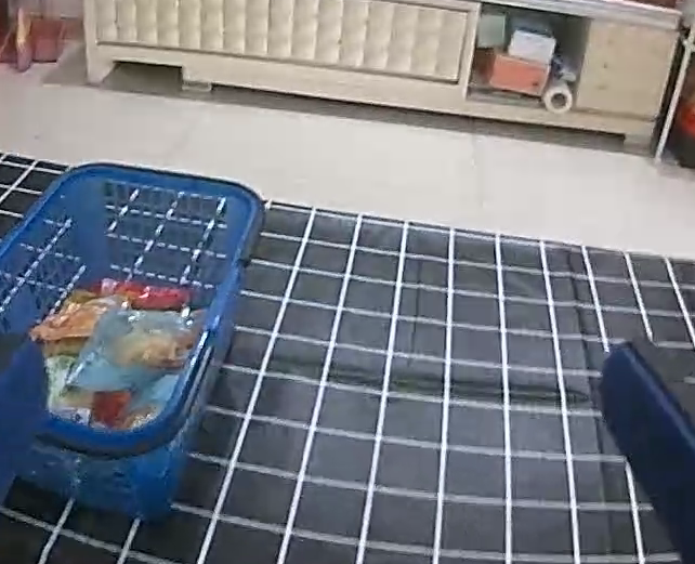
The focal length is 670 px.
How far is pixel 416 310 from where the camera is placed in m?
0.608

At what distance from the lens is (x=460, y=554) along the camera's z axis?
421mm

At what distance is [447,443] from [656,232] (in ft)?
3.992

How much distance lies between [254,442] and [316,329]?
0.132 meters

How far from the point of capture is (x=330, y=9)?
1.628 metres

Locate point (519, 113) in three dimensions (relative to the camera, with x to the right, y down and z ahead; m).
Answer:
(0.480, -0.456, 1.758)

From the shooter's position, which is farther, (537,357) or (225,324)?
(537,357)

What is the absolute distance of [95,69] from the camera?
5.990 feet

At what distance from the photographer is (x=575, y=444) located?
0.496m

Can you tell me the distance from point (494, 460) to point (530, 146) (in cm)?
140.5

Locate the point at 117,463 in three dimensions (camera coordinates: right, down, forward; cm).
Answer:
(-12.8, 10.8, 35.4)

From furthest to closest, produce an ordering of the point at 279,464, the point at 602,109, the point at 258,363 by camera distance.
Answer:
the point at 602,109
the point at 258,363
the point at 279,464

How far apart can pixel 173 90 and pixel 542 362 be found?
1.562 metres

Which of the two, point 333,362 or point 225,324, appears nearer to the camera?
point 225,324

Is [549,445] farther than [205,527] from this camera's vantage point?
Yes

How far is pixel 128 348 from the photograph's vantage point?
1.451ft

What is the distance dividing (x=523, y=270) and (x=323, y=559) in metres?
0.371

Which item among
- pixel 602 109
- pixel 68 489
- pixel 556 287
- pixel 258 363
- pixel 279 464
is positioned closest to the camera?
pixel 68 489

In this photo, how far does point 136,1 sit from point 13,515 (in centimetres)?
161.7

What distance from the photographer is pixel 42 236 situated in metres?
0.473

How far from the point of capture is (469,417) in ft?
1.693

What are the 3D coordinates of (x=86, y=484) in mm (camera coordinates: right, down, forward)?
(-162, 135, 387)

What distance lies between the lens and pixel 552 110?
68.53 inches
